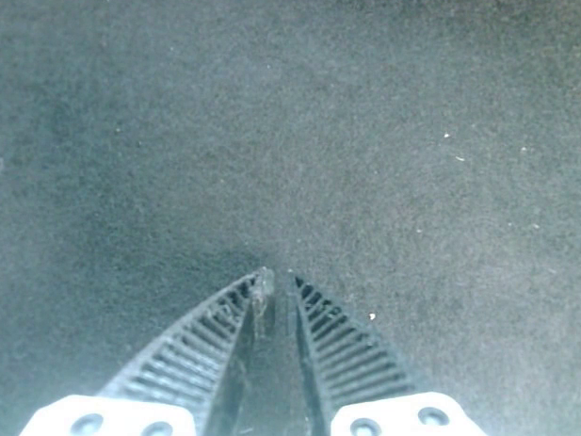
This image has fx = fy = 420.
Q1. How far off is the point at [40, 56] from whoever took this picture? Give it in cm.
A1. about 17.1 cm

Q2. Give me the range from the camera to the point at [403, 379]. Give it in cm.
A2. about 9.0 cm

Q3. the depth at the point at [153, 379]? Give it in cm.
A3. about 8.9 cm

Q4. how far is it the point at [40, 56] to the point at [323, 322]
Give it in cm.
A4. about 15.3 cm

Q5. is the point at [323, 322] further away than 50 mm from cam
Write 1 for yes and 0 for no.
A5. 1

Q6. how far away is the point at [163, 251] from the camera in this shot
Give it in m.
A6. about 0.153 m

